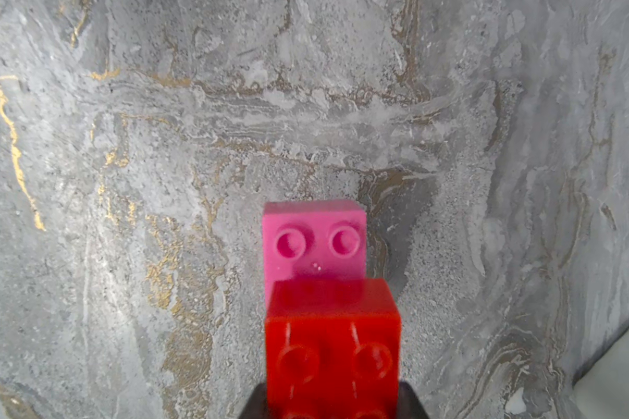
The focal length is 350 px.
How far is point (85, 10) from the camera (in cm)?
16.2
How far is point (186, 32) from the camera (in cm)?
17.3
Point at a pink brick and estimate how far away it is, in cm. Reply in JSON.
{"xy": [311, 232], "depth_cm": 9.3}
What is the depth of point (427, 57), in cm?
20.2
